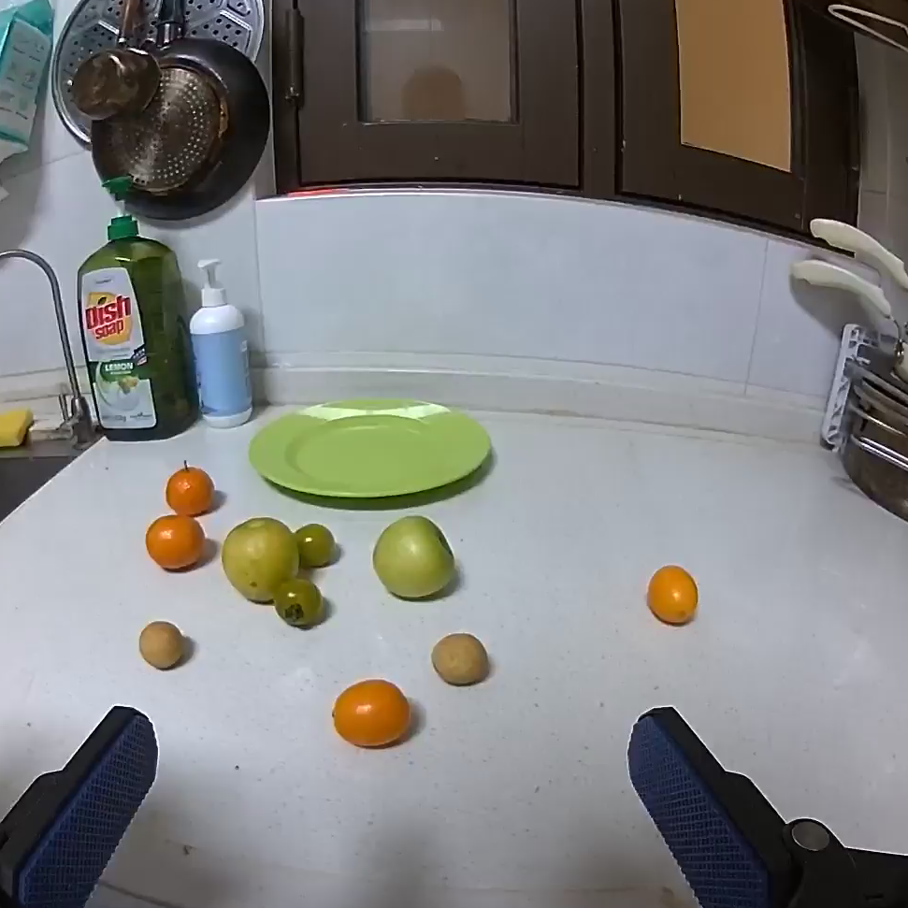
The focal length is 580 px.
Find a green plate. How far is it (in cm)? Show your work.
Pixel: (361, 446)
Edge pixels: (250, 448), (489, 448)
Span in the image = 489 - 250 = 239 px
Physical span: about 22.0 cm
Depth = focal length * physical span / span in the image = 580 * 22.0 / 239 = 53.4 cm
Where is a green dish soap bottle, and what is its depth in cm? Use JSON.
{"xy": [132, 324], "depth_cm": 52.3}
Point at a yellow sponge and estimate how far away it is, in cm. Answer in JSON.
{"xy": [2, 429], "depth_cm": 64.8}
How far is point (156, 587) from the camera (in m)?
0.373
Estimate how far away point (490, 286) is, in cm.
58.6
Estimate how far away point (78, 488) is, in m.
0.506
